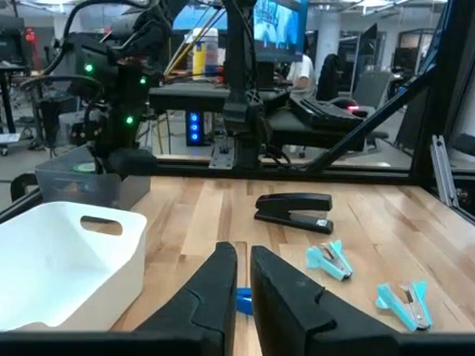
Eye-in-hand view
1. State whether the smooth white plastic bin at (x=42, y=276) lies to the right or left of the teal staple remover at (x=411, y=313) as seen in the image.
Left.
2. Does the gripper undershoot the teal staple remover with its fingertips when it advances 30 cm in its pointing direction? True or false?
False.
